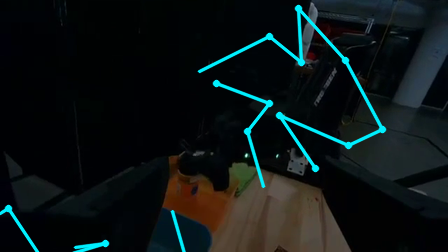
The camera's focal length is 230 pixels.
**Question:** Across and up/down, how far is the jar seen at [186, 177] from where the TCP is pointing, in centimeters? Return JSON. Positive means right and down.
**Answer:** {"right_cm": -9, "down_cm": 20}

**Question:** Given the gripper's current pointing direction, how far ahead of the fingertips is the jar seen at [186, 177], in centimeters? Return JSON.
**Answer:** {"answer_cm": 31}

